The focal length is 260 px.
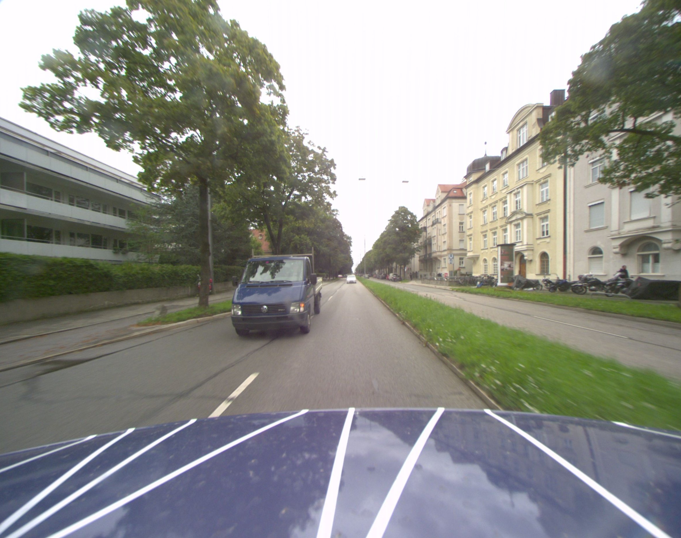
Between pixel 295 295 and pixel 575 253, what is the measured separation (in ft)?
88.1

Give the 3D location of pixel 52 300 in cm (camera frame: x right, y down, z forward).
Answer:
(-1001, 112, 967)

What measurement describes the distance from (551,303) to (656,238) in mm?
10301

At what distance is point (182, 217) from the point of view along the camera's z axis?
21094mm

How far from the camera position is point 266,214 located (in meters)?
18.3

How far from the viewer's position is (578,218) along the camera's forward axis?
2202 cm

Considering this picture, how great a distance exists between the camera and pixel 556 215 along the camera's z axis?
80.3ft

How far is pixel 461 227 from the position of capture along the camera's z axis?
52.9 metres

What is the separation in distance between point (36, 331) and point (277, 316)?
7.66 m

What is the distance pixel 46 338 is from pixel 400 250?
187 feet

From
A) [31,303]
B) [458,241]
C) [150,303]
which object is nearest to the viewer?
[31,303]

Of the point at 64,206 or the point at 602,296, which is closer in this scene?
the point at 602,296

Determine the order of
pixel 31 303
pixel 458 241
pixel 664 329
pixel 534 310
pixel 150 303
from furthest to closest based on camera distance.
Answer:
pixel 458 241 > pixel 150 303 > pixel 534 310 > pixel 31 303 > pixel 664 329

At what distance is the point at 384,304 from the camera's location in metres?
12.6

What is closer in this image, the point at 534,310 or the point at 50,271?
the point at 50,271

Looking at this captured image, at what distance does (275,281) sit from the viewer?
324 inches

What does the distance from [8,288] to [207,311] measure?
5318 mm

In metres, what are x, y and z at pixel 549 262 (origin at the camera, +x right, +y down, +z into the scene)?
(21.08, -0.63, 25.62)

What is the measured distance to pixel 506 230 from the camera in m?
33.3

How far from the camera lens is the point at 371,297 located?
58.2 ft

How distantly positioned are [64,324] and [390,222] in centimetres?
6751

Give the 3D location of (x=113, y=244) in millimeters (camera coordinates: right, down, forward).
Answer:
(-19190, -2063, 23468)

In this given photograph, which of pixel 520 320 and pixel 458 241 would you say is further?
pixel 458 241
